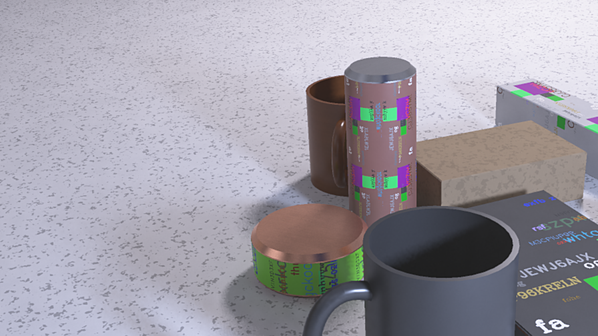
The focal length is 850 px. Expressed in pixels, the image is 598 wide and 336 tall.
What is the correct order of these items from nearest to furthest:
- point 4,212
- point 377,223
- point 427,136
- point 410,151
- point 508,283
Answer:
point 508,283, point 377,223, point 410,151, point 4,212, point 427,136

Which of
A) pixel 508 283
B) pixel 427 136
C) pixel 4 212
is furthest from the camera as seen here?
pixel 427 136

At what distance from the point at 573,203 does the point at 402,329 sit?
1.098 feet

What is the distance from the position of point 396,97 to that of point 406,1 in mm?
806

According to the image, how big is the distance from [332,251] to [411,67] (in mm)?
149

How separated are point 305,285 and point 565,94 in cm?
37.2

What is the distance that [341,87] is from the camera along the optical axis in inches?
30.31

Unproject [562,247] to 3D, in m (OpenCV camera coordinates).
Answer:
(0.178, 0.054, 0.571)

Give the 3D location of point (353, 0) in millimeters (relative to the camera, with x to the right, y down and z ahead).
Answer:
(90, -278, 1400)

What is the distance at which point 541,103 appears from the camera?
79.0 cm

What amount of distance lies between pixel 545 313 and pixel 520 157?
0.206 metres

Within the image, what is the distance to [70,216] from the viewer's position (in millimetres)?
726

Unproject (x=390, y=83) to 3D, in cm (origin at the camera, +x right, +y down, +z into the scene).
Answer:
(6.5, -6.0, 60.1)

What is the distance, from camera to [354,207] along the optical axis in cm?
65.6

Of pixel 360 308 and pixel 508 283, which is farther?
pixel 360 308

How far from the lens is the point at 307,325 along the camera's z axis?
42.5cm

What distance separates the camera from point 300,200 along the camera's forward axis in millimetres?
729

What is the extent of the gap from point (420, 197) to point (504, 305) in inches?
11.18

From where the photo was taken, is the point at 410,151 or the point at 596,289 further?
the point at 410,151

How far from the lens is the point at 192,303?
1.936ft

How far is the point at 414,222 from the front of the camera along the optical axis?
1.525 ft

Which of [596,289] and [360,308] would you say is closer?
[596,289]

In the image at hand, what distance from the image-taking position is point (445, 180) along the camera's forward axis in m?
0.651
